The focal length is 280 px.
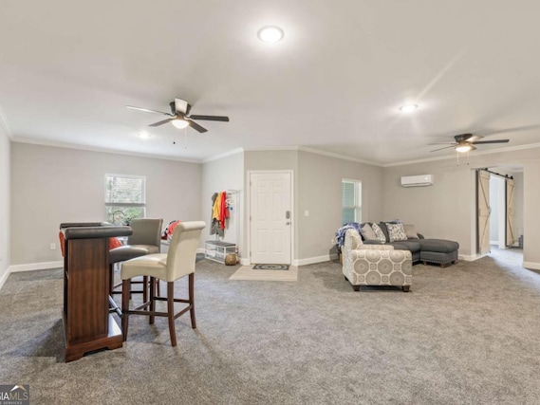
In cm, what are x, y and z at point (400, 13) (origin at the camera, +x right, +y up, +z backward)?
(87, 126, -183)

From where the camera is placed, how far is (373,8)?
70.0 inches

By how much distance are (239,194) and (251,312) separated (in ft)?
10.6

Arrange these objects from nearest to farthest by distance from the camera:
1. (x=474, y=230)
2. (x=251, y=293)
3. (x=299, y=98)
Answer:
(x=299, y=98) < (x=251, y=293) < (x=474, y=230)

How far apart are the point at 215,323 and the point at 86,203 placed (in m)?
4.57

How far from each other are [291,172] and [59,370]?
460cm

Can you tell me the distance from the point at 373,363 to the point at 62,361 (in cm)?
240

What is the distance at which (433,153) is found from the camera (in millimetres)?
6297

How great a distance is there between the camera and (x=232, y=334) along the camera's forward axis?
2635mm

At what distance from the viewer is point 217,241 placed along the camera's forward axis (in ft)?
21.5

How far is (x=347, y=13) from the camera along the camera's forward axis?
1.83m

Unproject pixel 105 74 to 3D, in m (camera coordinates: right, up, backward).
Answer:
(-1.59, 1.24, -2.69)

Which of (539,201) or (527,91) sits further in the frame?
(539,201)

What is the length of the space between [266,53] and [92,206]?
5.32 meters

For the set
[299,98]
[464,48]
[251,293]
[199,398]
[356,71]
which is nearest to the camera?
[199,398]

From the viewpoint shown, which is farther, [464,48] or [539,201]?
[539,201]

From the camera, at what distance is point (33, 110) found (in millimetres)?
3695

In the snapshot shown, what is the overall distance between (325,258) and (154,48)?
17.0 ft

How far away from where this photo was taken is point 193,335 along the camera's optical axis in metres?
2.61

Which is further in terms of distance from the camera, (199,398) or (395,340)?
(395,340)

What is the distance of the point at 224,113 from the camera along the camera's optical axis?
148 inches

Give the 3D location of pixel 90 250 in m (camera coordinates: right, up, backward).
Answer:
(-1.44, -0.39, -2.24)

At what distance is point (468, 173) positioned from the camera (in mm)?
6286
